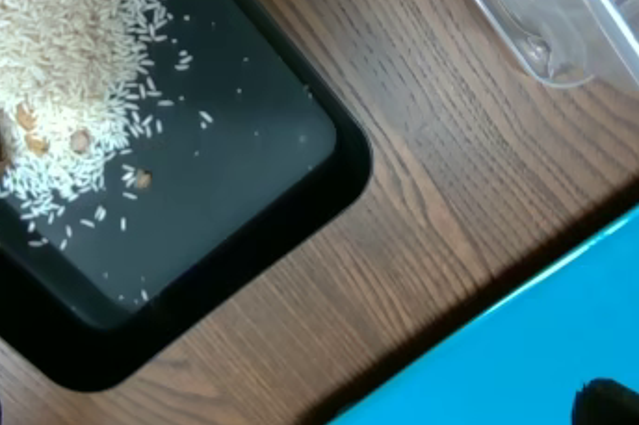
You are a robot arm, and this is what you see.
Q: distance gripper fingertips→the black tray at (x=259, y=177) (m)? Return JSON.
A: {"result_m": 0.20}
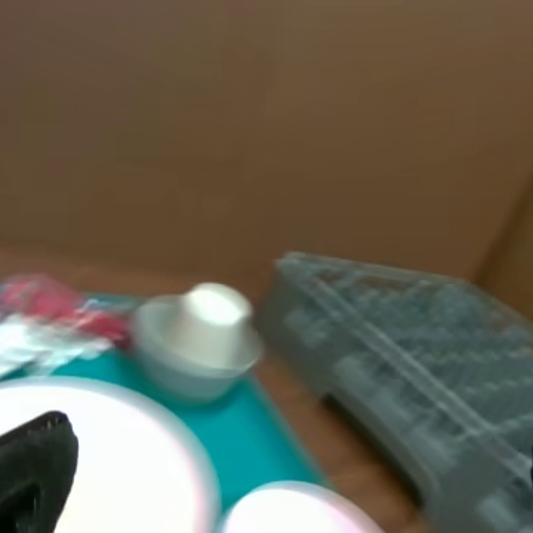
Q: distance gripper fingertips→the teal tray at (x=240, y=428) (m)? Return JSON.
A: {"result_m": 0.35}
